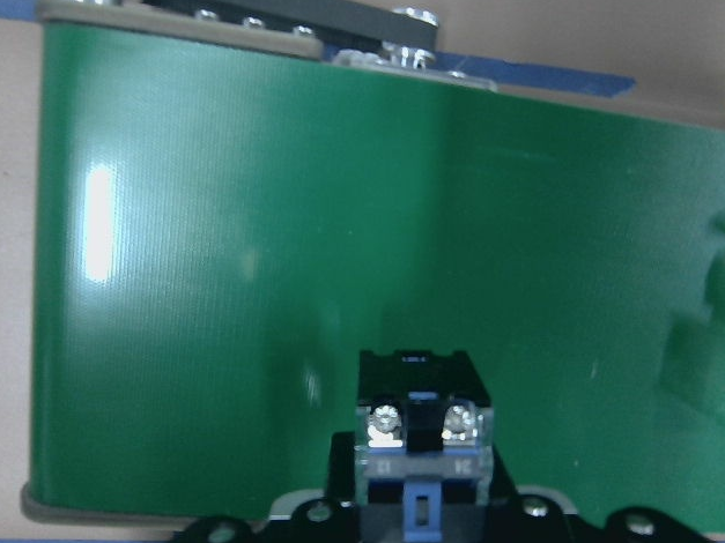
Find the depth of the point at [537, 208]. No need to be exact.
0.17m

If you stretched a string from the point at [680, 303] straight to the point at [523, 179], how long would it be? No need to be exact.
0.07m

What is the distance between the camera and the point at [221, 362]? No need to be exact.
0.17m

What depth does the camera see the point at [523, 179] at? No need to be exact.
0.17m

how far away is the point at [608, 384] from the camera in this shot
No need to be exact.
0.19m

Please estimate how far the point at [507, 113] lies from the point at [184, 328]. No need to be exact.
0.12m

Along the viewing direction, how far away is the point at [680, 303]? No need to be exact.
0.18m

